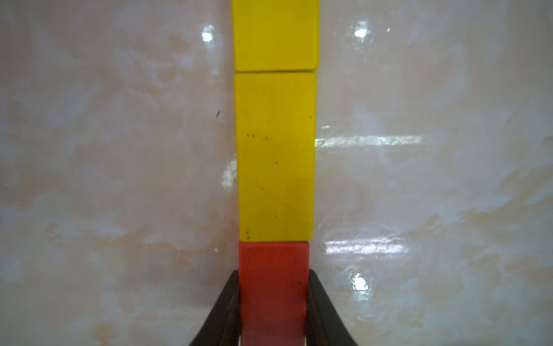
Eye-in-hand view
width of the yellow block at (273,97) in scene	29 mm
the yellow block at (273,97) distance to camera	69 mm
